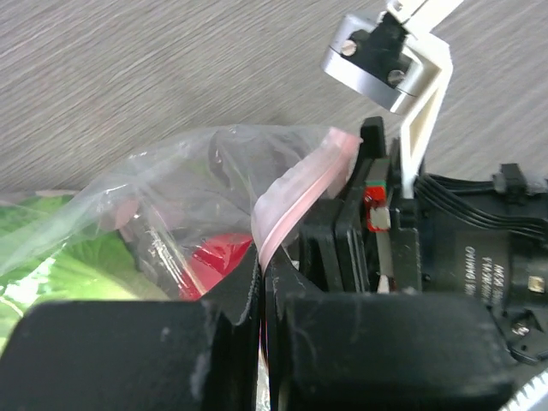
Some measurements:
- What distance is pixel (273, 166) from the camera at?
- 27.1 cm
- Do you think pixel (455, 12) or pixel (336, 181) is closer to the camera?
- pixel (336, 181)
- how far away is pixel (312, 207) from the camera in this shot
- 12.3 cm
- distance camera pixel (86, 232)
- 24.5 cm
- Find the distance between pixel (455, 12) and pixel (86, 15).
- 30.5 cm
- Between pixel (273, 166) and pixel (86, 232), what's the distance?
- 14.8 cm
